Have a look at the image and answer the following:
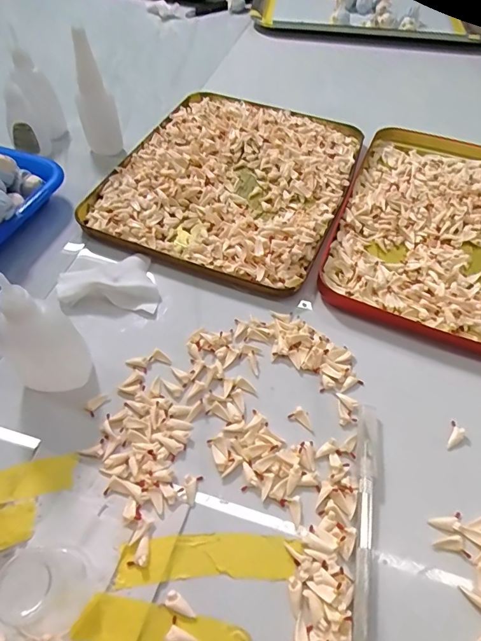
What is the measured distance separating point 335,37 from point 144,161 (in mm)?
426

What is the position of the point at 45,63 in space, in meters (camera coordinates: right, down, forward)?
(-0.189, -0.249, 0.405)

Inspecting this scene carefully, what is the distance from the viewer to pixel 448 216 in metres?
0.37

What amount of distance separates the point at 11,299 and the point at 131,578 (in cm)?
15.2

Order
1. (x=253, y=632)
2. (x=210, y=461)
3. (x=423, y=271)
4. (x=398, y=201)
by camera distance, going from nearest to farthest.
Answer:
(x=253, y=632) < (x=210, y=461) < (x=423, y=271) < (x=398, y=201)

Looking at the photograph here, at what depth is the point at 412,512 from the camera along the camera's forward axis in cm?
23.3

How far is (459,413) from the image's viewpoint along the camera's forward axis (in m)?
0.27

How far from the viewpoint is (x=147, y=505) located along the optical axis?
0.23 meters

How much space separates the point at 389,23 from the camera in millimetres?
590

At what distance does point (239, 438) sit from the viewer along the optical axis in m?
0.25

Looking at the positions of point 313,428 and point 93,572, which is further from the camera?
point 313,428

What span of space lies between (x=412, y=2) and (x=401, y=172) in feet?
1.31

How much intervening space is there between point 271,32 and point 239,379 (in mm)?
579

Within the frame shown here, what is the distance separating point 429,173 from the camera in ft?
1.31

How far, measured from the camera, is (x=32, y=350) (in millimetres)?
244

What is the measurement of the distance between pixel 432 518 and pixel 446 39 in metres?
0.68

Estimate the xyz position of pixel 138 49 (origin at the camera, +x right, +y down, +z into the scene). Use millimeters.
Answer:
(-133, -354, 547)

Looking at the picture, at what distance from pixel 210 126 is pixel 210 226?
13.6cm

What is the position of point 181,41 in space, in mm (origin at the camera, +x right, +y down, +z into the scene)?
(-83, -387, 581)

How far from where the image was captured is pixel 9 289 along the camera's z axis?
0.693ft

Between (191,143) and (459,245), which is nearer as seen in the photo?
(459,245)

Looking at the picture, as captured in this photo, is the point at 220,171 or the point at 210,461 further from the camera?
the point at 220,171

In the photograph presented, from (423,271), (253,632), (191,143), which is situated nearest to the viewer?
(253,632)
